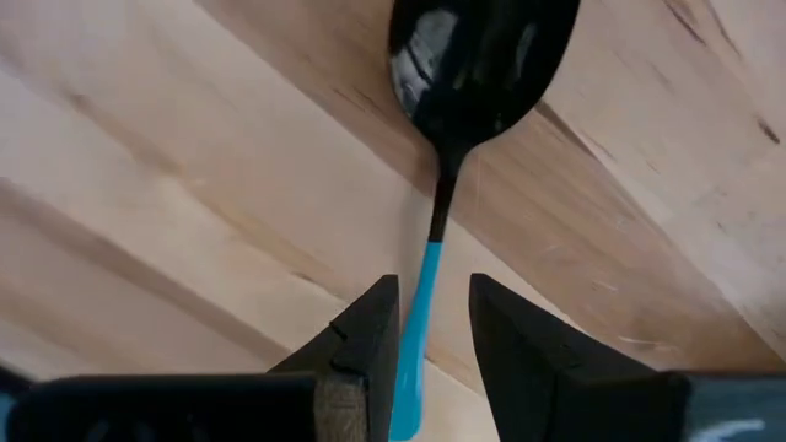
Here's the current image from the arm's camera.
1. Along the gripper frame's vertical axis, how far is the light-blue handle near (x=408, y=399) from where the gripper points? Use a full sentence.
The TCP, moving up or down in the end effector's frame to center on the light-blue handle near (x=408, y=399), needs to go 8.4 cm down.
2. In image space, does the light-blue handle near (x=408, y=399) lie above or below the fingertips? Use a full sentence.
The light-blue handle near (x=408, y=399) appears below the fingertips in the picture.
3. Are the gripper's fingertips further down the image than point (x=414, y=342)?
No.
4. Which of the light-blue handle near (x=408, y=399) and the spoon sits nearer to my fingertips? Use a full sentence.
Of the light-blue handle near (x=408, y=399) and the spoon, the one the claw is nearest to is the spoon.
